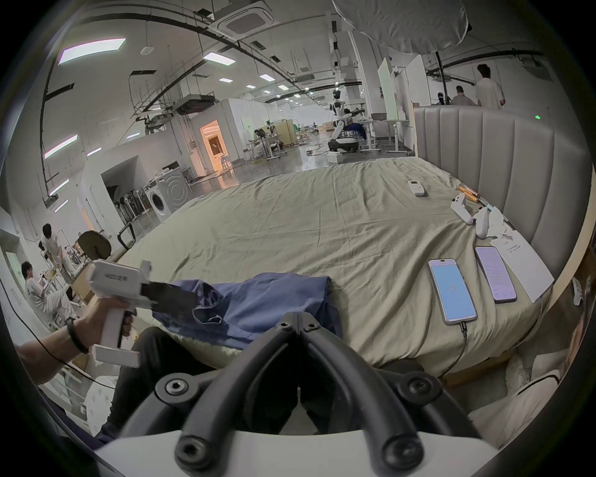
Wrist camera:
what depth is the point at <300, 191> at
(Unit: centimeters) 80.8 cm from the camera.
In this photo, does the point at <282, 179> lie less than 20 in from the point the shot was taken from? no
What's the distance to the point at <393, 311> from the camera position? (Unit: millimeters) 258 mm from the camera.
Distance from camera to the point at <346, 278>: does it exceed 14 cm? yes
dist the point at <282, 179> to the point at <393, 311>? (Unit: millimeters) 978 mm or so.
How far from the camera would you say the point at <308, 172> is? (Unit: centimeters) Close to 105.4 cm.
